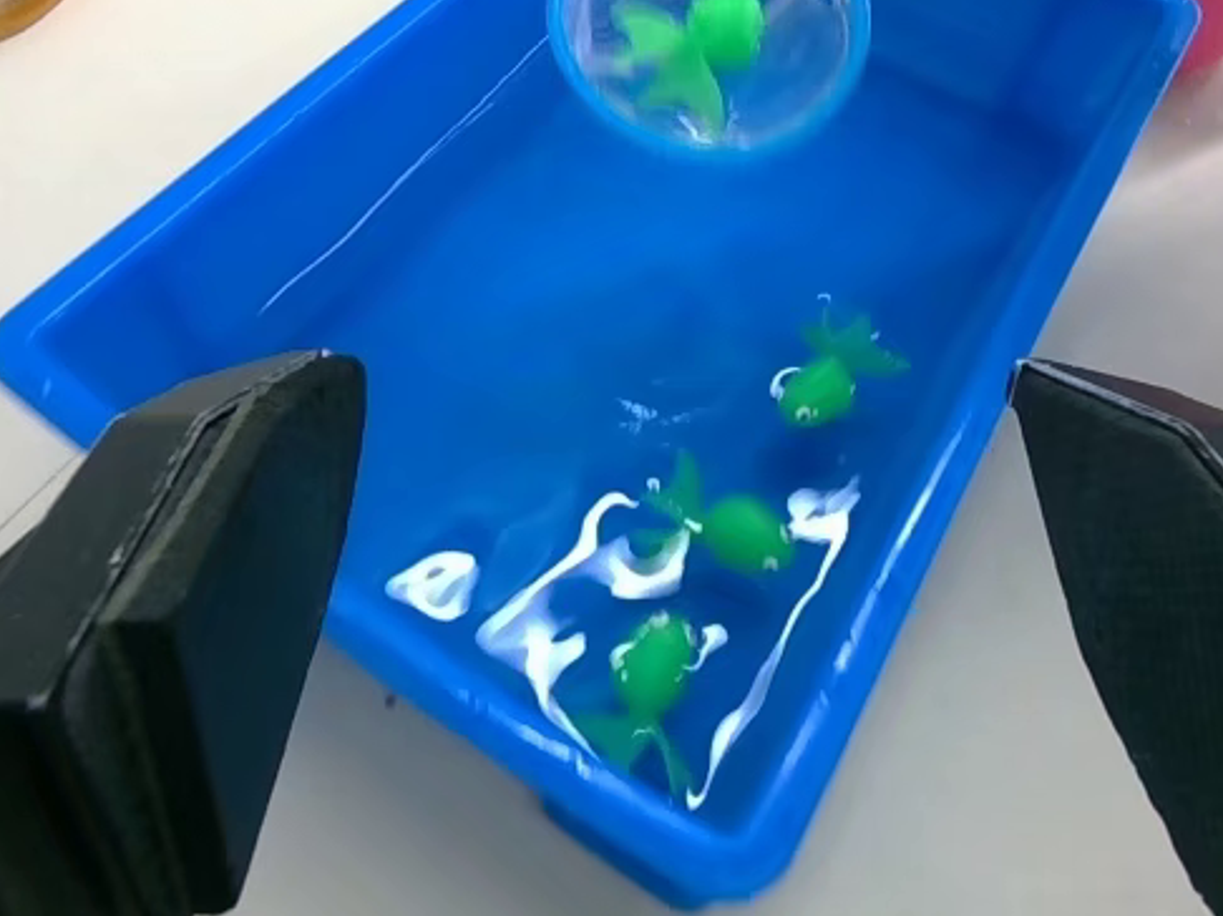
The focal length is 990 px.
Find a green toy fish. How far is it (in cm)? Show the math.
Position in the image: (723, 31)
Edges: (688, 13), (714, 136)
Size in the image = √((714 − 688)² + (136 − 13)²) = 126 px
Actual size ≈ 3.1 cm
Depth = focal length × actual size / size in the image = 990 × 3.1 / 126 = 24.4 cm
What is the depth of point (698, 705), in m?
0.213
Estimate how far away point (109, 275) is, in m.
0.197
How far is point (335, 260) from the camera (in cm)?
25.9
